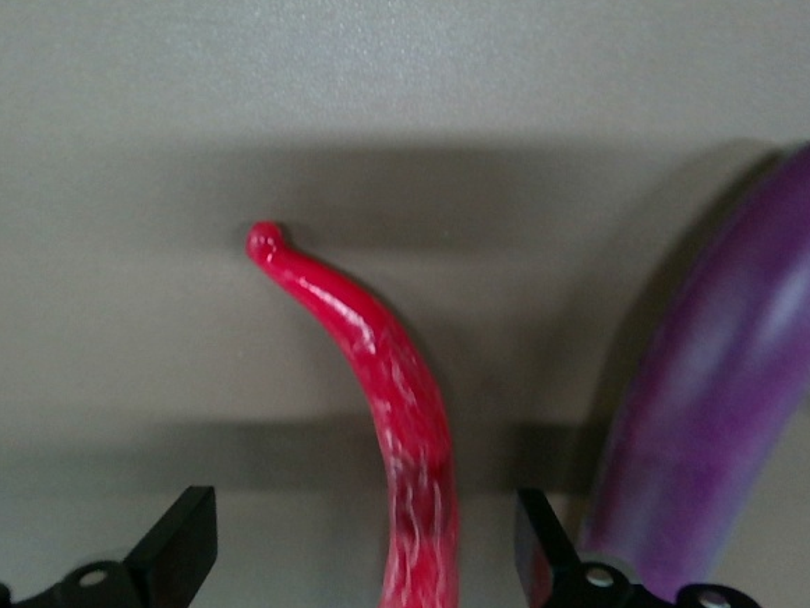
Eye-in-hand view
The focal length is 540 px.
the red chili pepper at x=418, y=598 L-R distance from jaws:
0.6 inches to the right.
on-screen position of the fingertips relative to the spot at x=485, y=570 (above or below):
Above.
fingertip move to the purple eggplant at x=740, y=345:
3.8 inches to the right / 2.1 inches up / 1.0 inches back.
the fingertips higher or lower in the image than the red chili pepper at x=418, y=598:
Higher.
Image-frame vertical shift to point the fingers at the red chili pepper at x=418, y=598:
Down.
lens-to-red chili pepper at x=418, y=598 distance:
6.6 inches.
